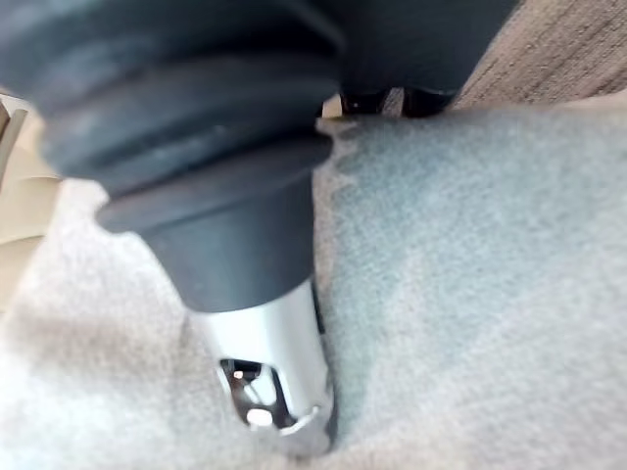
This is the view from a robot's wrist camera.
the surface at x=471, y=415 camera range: 3 inches.
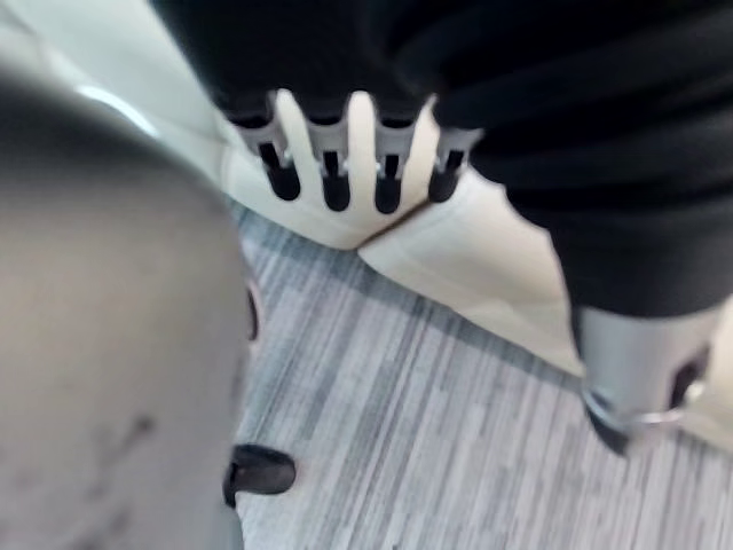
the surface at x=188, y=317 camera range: 5 inches.
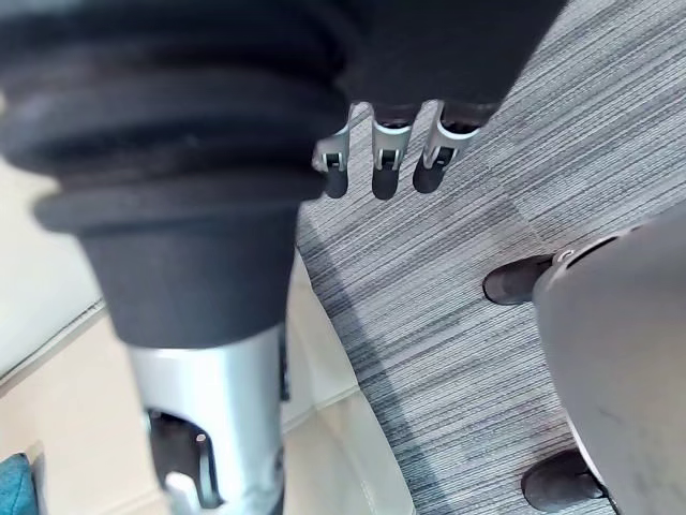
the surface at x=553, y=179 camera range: 20 inches.
